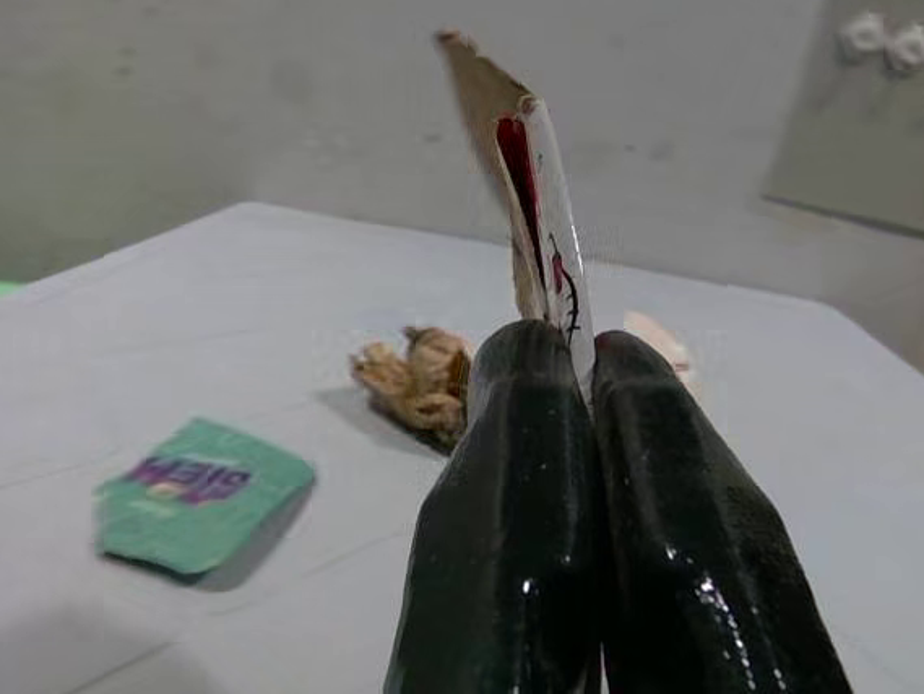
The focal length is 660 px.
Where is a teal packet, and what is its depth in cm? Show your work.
Location: (192, 503)
Edges: (117, 557), (271, 445)
Apparent span = sqrt((271 - 117)^2 + (557 - 445)^2) = 190 px
Actual span ≈ 8.1 cm
Depth = focal length * actual span / apparent span = 660 * 8.1 / 190 = 28.1 cm
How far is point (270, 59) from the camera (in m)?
0.828
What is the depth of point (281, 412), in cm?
35.8
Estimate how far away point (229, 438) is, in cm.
31.3
